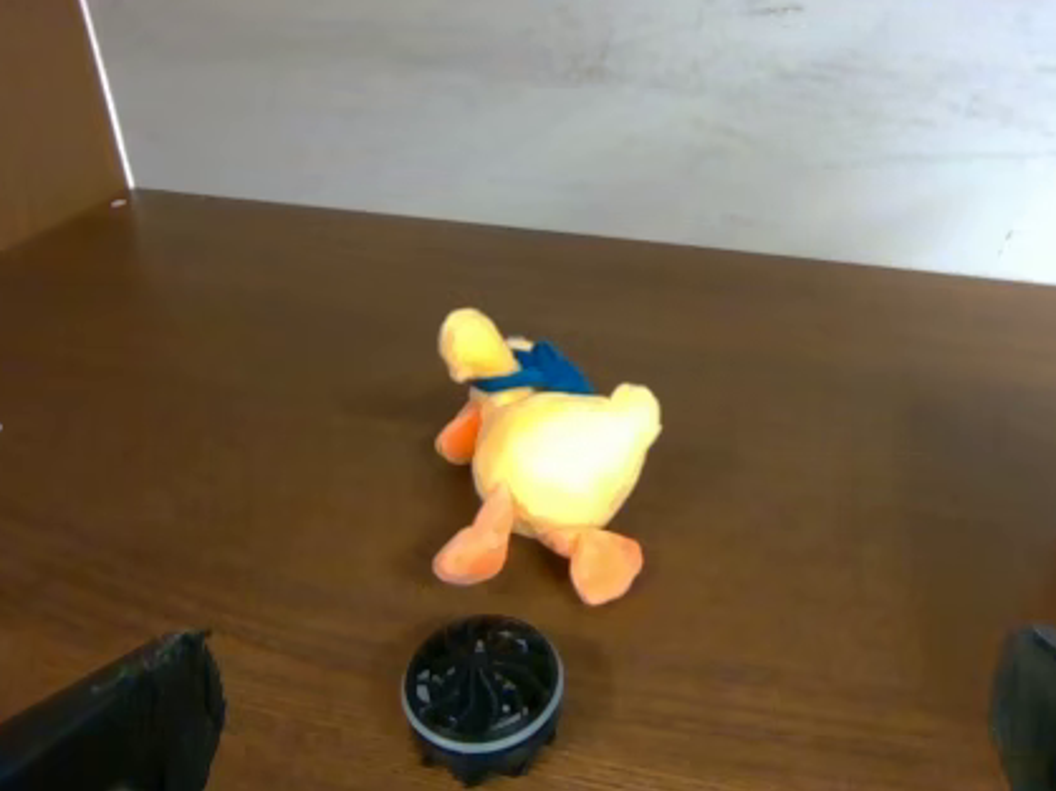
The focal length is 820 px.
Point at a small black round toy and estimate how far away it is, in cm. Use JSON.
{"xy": [483, 686], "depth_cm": 25.9}
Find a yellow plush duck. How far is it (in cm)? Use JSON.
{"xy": [549, 440], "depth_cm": 32.3}
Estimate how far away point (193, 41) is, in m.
0.617
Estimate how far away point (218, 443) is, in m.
0.402
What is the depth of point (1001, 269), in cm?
58.3
